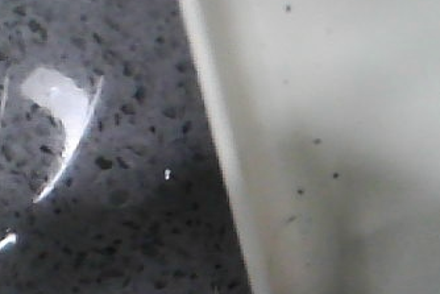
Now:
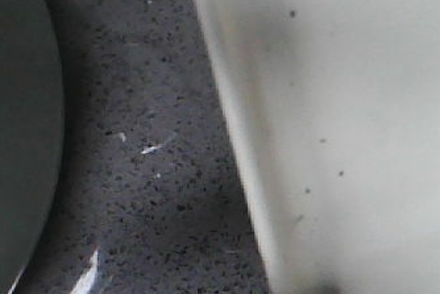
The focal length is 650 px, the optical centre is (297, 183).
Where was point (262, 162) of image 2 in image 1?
moved
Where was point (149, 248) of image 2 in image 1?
[43, 238]
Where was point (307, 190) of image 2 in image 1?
moved
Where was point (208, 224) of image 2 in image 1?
[161, 201]
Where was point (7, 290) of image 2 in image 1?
out of view
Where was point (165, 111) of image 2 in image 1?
out of view
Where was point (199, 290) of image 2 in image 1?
out of view
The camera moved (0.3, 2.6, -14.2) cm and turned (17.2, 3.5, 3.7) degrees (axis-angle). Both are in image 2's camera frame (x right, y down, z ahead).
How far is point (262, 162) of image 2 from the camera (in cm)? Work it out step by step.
Same point in image 1: it moved, so can't triangulate
Depth by eye ≈ 12.9 cm
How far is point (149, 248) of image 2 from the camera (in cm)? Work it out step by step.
Same point in image 1: (43, 238)
Lens distortion: small
With the camera's turn undone = (43, 238) rotated by (-17.2, -3.5, -3.7) degrees = (-16, 471)
Disparity in y = 471 − 248 = 223 px
Pixels from centre = 471 − 183 = 288 px
Depth = (focal length × move down − pixels from centre × move ahead) ÷ disparity = (650 × 2.6 − 288 × (-14.2)) ÷ 223 = (1690 − (-4089.6)) ÷ 223 = 5779.6 ÷ 223 = 25.9 cm
